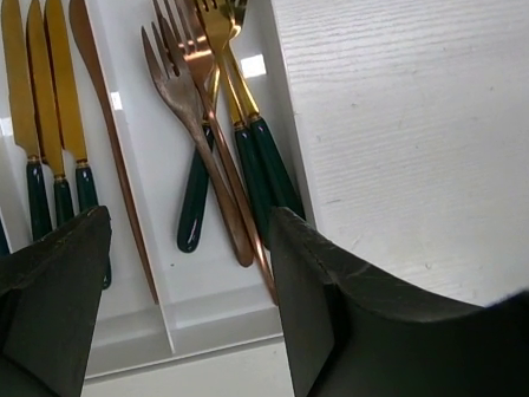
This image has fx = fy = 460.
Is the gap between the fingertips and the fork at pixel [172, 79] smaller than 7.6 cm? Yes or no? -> no
